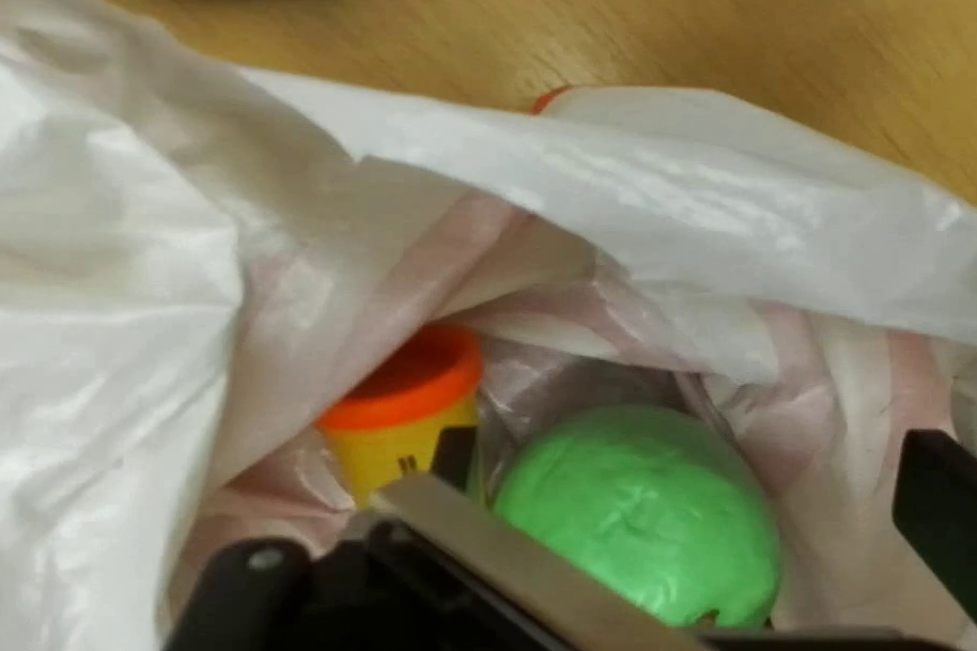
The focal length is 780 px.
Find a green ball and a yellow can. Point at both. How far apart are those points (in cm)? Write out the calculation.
Green ball: at (627, 490), depth ≈ 18.6 cm
Yellow can: at (414, 399), depth ≈ 19.1 cm
Gap in the image plane ≈ 5.6 cm
Depth gap = 19.1 - 18.6 = 0.5 cm
Straight-line distance = √(gap in the image plane² + depth gap²) = √(5.6² + 0.5²) = 5.6 cm
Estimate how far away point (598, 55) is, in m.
0.226
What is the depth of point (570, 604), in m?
0.089
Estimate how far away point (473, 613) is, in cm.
9.1
